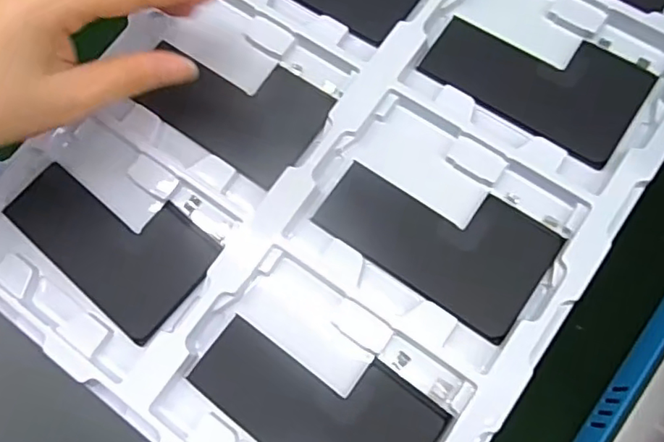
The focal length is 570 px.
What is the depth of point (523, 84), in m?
0.296
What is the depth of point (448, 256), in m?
0.277
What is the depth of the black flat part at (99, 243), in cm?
29.6
